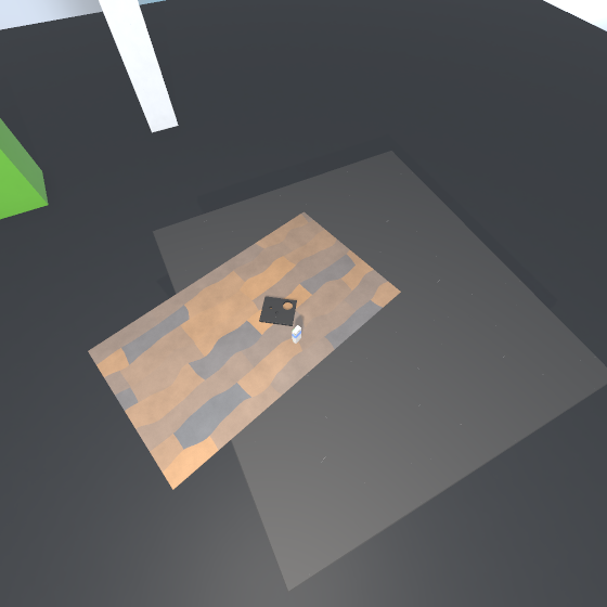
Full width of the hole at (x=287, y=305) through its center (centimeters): 2.6 cm
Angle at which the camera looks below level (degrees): 60 degrees
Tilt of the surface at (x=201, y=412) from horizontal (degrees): 0 degrees
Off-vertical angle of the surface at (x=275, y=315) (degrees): 90 degrees
